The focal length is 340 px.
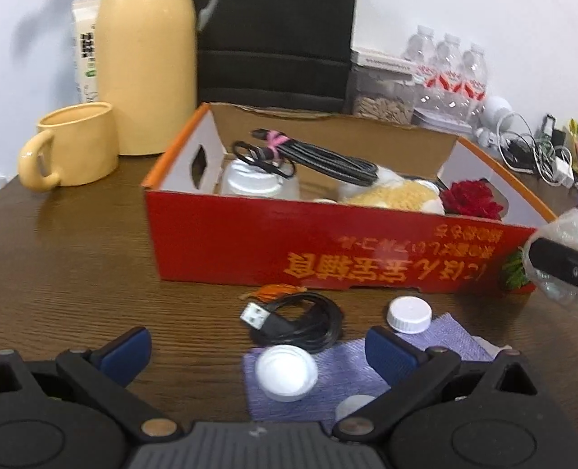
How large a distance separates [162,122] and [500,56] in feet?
2.32

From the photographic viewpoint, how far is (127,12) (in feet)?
0.97

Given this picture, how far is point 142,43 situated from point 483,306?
439mm

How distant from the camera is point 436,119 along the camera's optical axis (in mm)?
522

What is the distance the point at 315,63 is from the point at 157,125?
0.27 meters

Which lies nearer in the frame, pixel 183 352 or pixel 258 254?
pixel 183 352

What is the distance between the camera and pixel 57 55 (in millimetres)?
512

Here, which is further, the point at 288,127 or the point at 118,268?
the point at 288,127

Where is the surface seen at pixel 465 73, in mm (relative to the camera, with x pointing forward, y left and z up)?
(558, -363, 326)

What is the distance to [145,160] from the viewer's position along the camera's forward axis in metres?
0.39

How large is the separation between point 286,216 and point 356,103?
0.40m

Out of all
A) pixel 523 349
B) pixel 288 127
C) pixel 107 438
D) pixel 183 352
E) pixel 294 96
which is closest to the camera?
pixel 107 438

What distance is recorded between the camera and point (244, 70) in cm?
48.6

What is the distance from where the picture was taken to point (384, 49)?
22.50 inches

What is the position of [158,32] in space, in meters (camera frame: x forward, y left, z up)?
(0.324, 0.148, 0.241)

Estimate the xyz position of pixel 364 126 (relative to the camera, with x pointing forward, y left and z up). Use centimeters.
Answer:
(38.8, -9.4, 13.1)

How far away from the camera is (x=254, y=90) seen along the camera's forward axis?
504 mm

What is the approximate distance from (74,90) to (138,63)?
1.235 feet

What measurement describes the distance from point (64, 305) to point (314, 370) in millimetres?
169

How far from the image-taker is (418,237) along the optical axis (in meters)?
0.20

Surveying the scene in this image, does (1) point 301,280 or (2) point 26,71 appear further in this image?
(2) point 26,71

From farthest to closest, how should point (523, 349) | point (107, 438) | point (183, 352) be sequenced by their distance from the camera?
1. point (523, 349)
2. point (183, 352)
3. point (107, 438)

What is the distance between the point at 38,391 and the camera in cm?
5.8
